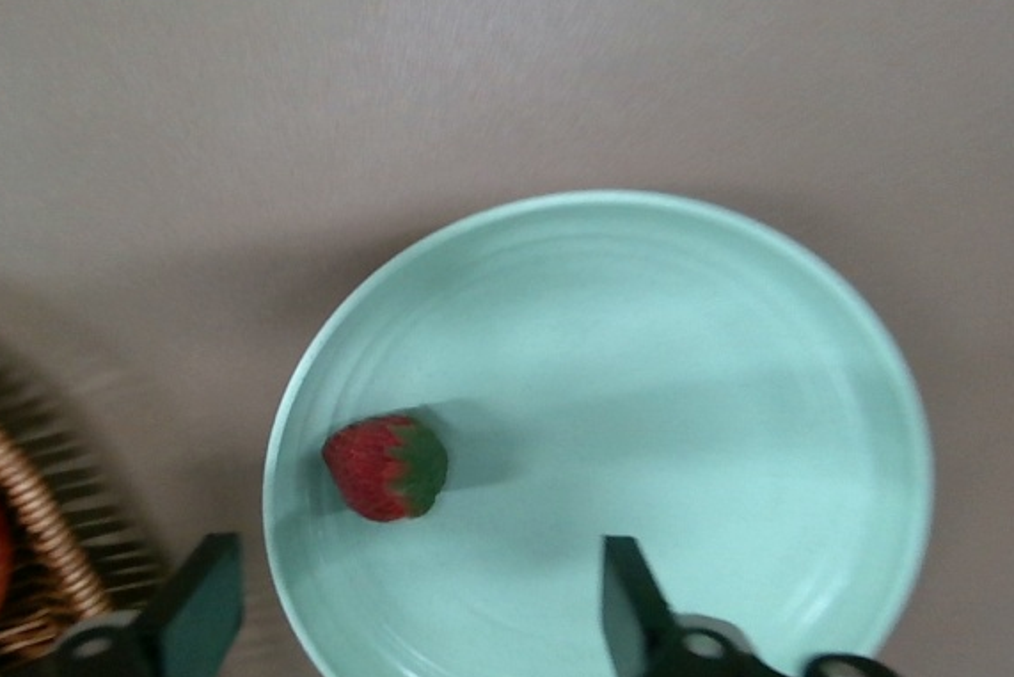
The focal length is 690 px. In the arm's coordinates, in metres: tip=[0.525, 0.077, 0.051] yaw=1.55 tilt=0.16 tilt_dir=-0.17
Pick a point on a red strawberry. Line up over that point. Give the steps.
Red strawberry: at (386, 462)
Where the gripper would land: (433, 476)
Error right in the picture: about -0.013 m
Error up in the picture: about 0.007 m
Picture right, in the arm's axes = (cos(yaw), sin(yaw)) = (cos(1.55), sin(1.55)) = (0.021, 1.000)
Picture up, in the arm's axes = (-sin(yaw), cos(yaw)) = (-1.000, 0.021)
Move = error right * picture right + error up * picture up = -0.013 * (0.021, 1.000) + 0.007 * (-1.000, 0.021) = (-0.007, -0.013) m
Target = tip + move = (0.525, 0.077) + (-0.007, -0.013) = (0.518, 0.064) m
Length of the move = sqrt((-0.007)^2 + (-0.013)^2) = 0.015 m
Lined up to begin with (within 0.02 m)? 0.015 < 0.02, so yes
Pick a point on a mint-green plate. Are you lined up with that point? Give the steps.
Mint-green plate: at (640, 365)
Where the gripper would land: (433, 476)
Error right in the picture: about 0.065 m
Error up in the picture: about 0.024 m
Picture right, in the arm's axes = (cos(yaw), sin(yaw)) = (cos(1.55), sin(1.55)) = (0.021, 1.000)
Picture up, in the arm's axes = (-sin(yaw), cos(yaw)) = (-1.000, 0.021)
Move = error right * picture right + error up * picture up = 0.065 * (0.021, 1.000) + 0.024 * (-1.000, 0.021) = (-0.023, 0.066) m
Target = tip + move = (0.525, 0.077) + (-0.023, 0.066) = (0.502, 0.143) m
Length of the move = sqrt((-0.023)^2 + 0.066^2) = 0.070 m
Lined up (within 0.02 m)? 0.070 >= 0.02, so no
